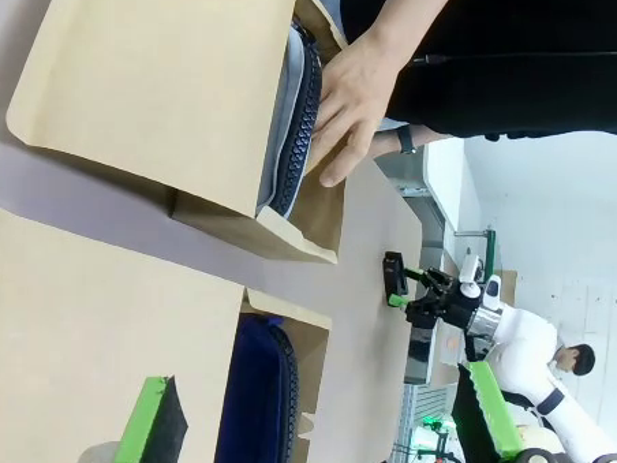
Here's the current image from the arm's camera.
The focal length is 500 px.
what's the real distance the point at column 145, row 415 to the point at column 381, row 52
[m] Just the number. 0.48
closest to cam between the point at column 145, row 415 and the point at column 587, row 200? point at column 145, row 415
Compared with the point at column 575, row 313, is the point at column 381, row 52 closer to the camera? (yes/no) Yes.
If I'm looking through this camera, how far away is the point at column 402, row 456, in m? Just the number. 2.04
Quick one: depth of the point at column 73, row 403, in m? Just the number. 0.25
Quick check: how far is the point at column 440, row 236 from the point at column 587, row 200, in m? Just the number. 2.10
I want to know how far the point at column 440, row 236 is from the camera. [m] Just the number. 2.12
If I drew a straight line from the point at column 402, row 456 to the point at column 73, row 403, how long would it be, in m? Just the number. 2.08
